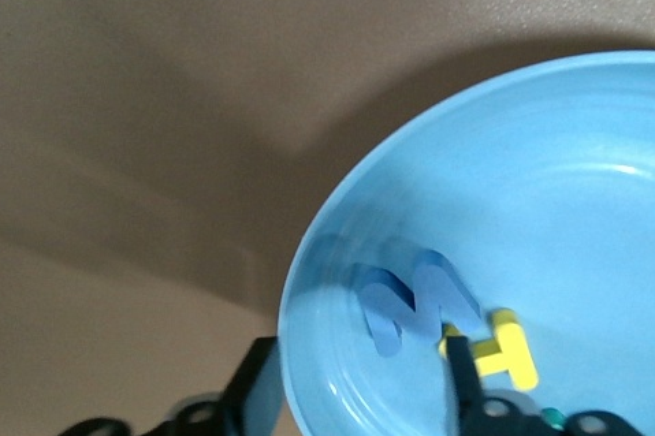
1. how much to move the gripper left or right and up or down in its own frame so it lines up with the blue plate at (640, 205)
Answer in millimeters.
Move 89 millimeters to the right and 46 millimeters up.
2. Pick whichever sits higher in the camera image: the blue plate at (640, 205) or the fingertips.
The blue plate at (640, 205) is higher in the camera image.
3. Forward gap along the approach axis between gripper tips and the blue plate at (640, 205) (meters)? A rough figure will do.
Estimated 0.01 meters.
